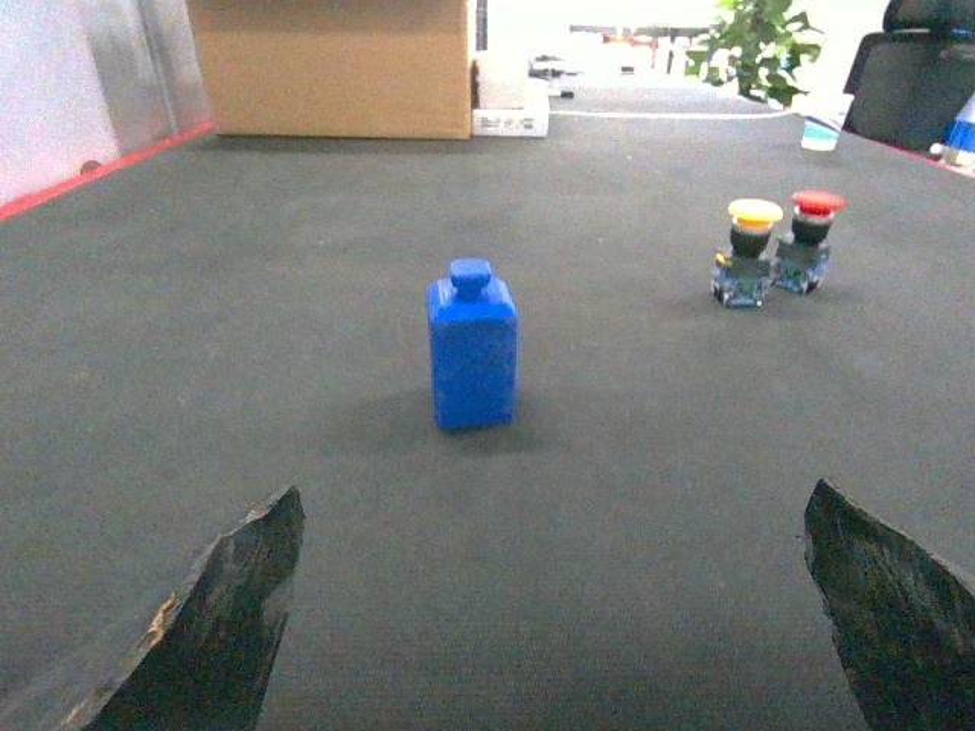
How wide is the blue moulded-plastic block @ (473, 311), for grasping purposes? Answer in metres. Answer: ~0.046m
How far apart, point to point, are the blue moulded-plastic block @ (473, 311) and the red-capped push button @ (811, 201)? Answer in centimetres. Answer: ~32.8cm
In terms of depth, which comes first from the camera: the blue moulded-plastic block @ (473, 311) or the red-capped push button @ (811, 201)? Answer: the blue moulded-plastic block
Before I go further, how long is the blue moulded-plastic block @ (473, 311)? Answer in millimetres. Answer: ~96mm
